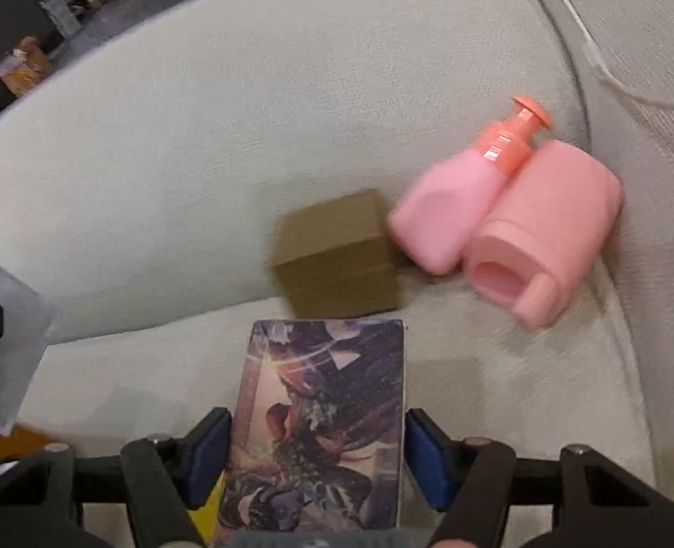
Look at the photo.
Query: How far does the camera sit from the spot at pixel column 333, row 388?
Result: The depth of the spot at pixel column 333, row 388 is 126 millimeters.
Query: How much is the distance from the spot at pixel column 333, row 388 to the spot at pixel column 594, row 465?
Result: The distance separating the spot at pixel column 333, row 388 and the spot at pixel column 594, row 465 is roughly 73 millimeters.
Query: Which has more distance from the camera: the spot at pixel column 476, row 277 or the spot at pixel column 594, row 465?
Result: Between the spot at pixel column 594, row 465 and the spot at pixel column 476, row 277, the more distant from the lens is the spot at pixel column 476, row 277.
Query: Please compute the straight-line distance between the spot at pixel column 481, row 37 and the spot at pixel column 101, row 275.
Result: The direct distance between the spot at pixel column 481, row 37 and the spot at pixel column 101, row 275 works out to 301 millimeters.
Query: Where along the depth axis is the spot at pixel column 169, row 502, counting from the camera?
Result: From the look of it, the spot at pixel column 169, row 502 is 65 millimeters from the camera.
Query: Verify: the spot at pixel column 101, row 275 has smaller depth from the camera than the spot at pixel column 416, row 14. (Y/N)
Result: N
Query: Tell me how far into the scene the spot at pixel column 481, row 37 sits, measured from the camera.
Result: The spot at pixel column 481, row 37 lies at roughly 247 millimeters from the camera.
